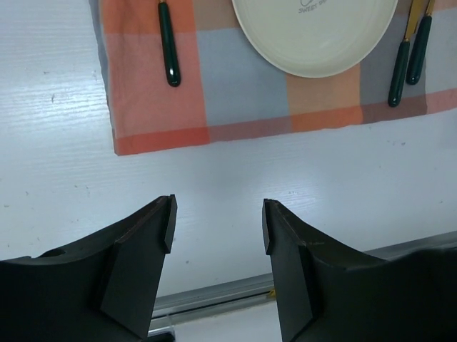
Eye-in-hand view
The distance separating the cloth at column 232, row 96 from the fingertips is 209mm.
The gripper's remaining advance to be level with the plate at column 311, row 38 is 251mm.
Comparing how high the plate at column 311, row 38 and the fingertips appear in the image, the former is higher.
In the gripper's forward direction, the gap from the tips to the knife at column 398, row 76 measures 248mm.
